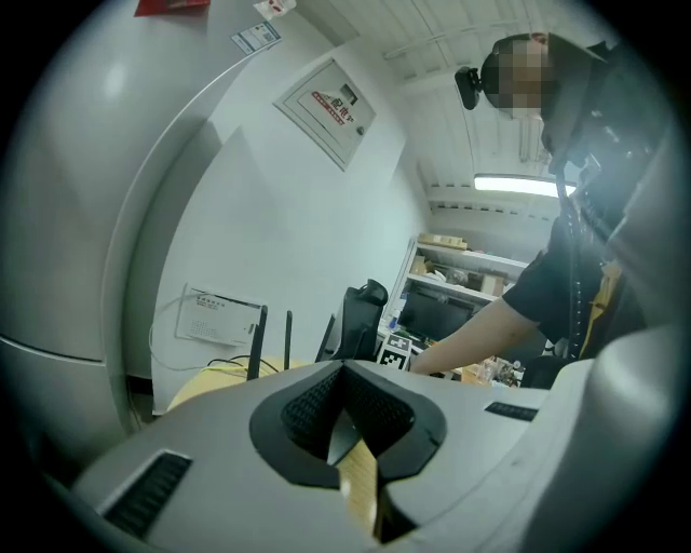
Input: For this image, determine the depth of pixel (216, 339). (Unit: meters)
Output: 0.531 m
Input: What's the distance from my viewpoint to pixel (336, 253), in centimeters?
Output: 89.9 cm
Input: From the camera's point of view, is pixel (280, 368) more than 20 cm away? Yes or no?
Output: Yes
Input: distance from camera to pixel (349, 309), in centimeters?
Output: 106.7 cm
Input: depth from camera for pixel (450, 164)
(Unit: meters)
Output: 1.607 m
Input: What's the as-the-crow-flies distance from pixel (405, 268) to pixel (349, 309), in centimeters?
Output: 123.9 cm
